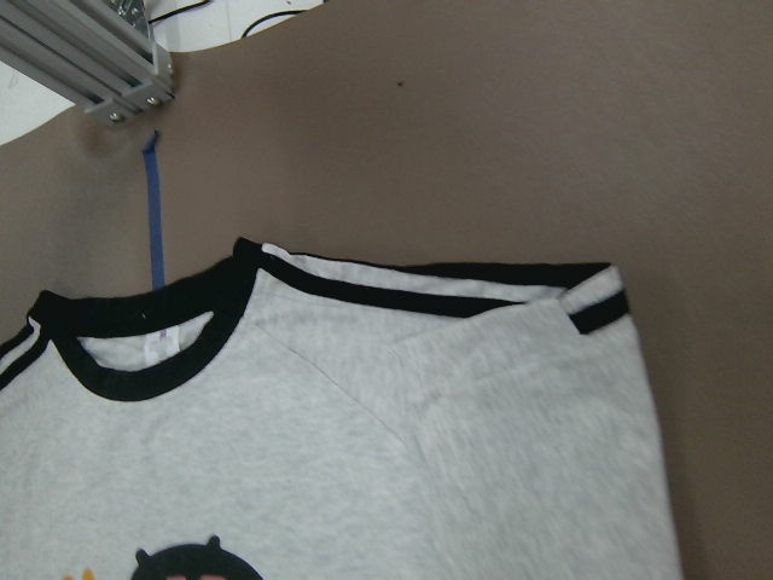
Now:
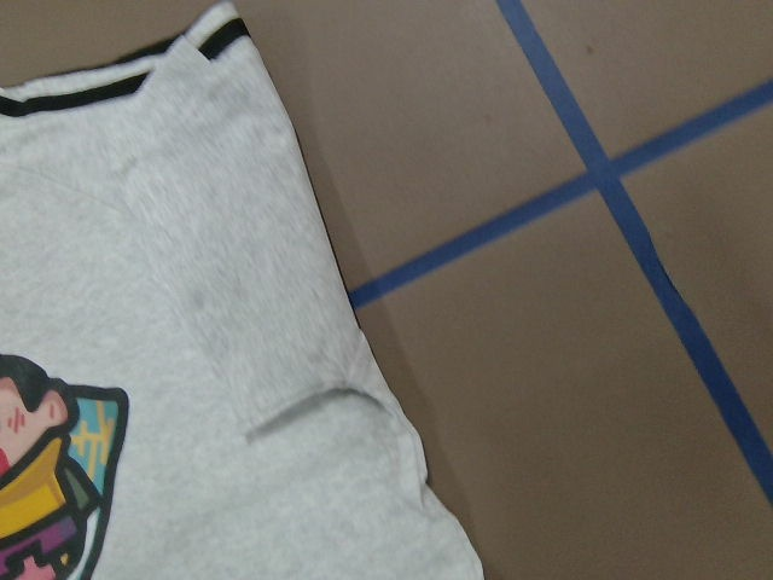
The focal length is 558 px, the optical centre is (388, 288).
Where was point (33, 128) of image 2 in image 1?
[316, 311]
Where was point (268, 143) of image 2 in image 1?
[627, 447]
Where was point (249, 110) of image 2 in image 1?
[608, 398]
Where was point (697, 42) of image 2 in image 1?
out of view
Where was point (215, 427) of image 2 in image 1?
out of view
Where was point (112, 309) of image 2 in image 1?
[372, 557]
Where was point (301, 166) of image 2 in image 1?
[665, 489]
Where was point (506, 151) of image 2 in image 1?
out of view
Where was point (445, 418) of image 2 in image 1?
out of view
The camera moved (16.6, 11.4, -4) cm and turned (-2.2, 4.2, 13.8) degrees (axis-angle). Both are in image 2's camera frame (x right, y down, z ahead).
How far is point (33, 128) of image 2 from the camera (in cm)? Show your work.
Same point in image 1: (316, 311)
Lens distortion: small
Corrected for the turn = (316, 311) rotated by (2.2, -4.2, -13.8) degrees = (280, 312)
Parallax in x = 280 - 33 = 247 px
Pixels from centre = 280 - 388 = -108 px
Depth = (focal length × move right - pixels from centre × move ahead) / parallax = (558 × 16.6 - (-108) × (-4)) / 247 = (9262.8 - 432) / 247 = 8830.8 / 247 = 35.8 cm
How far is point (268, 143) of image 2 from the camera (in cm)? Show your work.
Same point in image 1: (627, 447)
Lens distortion: small
Corrected for the turn = (627, 447) rotated by (2.2, -4.2, -13.8) degrees = (606, 366)
Parallax in x = 606 - 268 = 338 px
Pixels from centre = 606 - 388 = 218 px
Depth = (focal length × move right - pixels from centre × move ahead) / parallax = (558 × 16.6 - 218 × (-4)) / 338 = (9262.8 - (-872)) / 338 = 10134.8 / 338 = 30.0 cm
